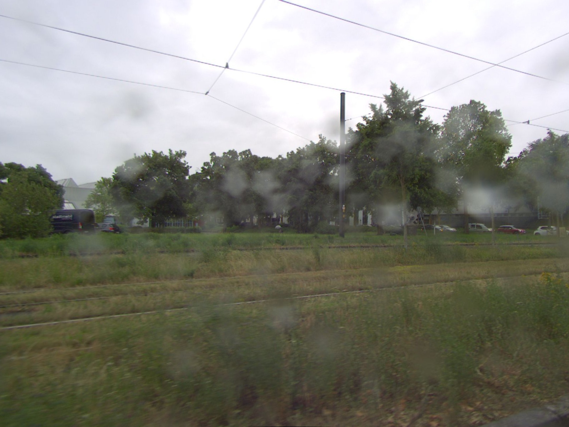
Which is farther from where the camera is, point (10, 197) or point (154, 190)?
point (154, 190)

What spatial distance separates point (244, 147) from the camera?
4119 cm

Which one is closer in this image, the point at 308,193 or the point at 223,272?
the point at 223,272

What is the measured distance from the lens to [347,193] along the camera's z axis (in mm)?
36285

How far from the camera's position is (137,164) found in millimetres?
39174

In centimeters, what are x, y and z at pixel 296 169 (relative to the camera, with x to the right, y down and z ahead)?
(128, -464, 3851)

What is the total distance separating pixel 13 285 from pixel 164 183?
32.0m

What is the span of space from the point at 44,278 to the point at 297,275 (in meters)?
6.39

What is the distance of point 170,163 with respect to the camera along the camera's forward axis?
1608 inches

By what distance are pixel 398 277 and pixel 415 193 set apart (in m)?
26.5

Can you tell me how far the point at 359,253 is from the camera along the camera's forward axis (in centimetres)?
1299

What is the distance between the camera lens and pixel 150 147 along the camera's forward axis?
4314 cm

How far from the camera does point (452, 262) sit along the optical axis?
1264cm

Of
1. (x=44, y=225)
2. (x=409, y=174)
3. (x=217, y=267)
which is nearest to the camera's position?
(x=217, y=267)

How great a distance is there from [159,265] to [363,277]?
5.69 meters

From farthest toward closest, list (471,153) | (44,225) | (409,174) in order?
(44,225), (471,153), (409,174)

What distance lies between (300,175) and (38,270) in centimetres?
3165

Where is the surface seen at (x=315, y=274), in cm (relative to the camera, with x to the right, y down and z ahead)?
(88, 163, 973)

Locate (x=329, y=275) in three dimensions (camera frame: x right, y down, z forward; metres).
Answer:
(1.20, 1.60, 9.34)

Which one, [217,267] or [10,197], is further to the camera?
[10,197]

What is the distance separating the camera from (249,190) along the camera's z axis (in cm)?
3891

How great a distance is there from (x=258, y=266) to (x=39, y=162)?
45.6m

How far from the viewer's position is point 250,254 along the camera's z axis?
12.7 metres
